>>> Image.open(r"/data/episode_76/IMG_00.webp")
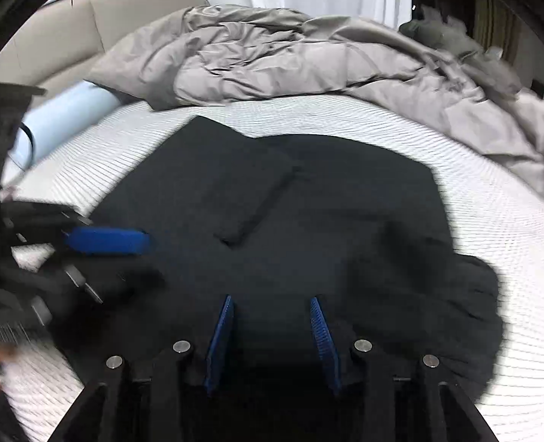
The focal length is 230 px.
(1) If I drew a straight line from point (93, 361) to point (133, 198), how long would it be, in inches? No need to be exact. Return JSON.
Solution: {"result_in": 6}
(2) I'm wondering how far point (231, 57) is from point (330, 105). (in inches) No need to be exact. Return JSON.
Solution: {"result_in": 12}
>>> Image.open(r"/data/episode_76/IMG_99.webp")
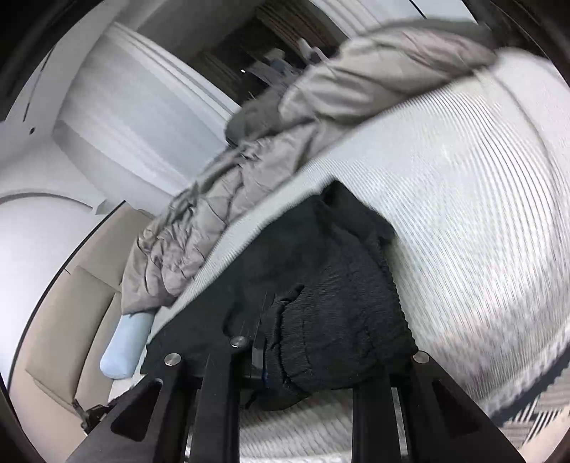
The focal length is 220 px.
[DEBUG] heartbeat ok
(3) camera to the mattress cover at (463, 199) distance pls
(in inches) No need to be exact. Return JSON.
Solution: {"result_in": 7}
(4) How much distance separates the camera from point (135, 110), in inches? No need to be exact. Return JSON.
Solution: {"result_in": 53}
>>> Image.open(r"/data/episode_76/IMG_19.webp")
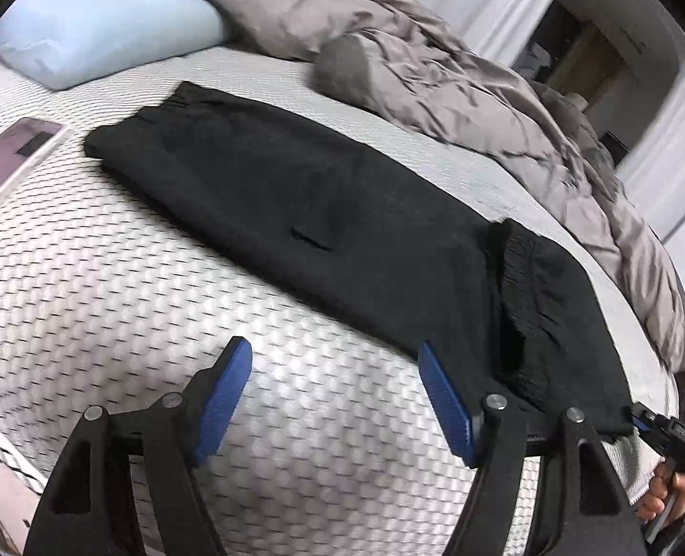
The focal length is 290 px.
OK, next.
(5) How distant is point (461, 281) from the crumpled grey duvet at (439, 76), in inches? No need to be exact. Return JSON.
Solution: {"result_in": 23}
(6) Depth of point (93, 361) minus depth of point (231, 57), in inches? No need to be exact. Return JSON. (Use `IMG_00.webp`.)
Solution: {"result_in": -16}
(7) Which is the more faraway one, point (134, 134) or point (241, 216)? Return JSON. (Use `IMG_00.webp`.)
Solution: {"result": "point (134, 134)"}
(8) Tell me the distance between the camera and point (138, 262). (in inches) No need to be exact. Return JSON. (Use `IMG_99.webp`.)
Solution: {"result_in": 40}
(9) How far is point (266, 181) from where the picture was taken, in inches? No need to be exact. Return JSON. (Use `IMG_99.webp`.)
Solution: {"result_in": 28}
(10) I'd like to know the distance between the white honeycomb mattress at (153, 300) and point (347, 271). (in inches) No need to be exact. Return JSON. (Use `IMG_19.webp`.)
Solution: {"result_in": 5}
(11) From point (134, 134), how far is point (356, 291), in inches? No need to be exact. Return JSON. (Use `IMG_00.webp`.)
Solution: {"result_in": 20}
